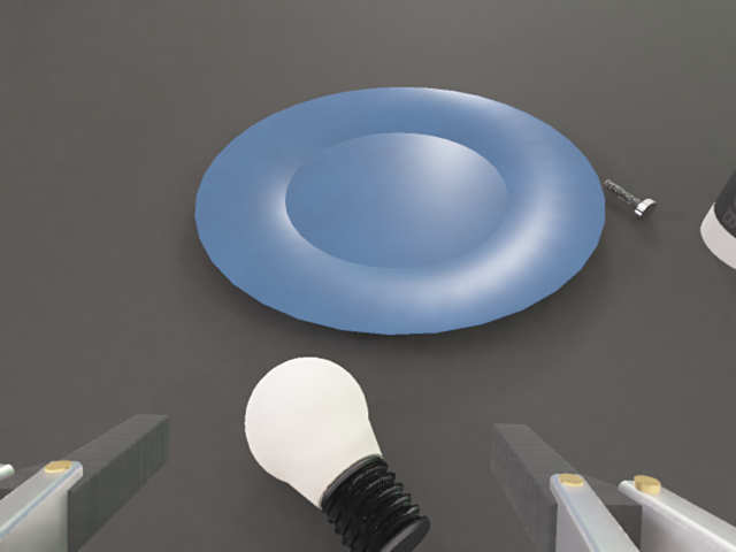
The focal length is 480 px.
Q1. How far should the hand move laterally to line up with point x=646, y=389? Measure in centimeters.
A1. Close to 12.8 centimeters right.

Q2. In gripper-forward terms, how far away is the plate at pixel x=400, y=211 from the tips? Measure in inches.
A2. About 6.0 inches along the axis.

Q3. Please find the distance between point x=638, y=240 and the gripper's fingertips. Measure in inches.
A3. The gap is 8.5 inches.

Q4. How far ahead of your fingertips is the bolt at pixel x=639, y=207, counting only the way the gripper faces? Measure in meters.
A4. It's 0.140 meters.

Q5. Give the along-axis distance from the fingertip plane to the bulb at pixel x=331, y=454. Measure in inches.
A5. Close to 0.6 inches.

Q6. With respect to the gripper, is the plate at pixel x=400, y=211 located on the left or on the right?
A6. My answer: right.

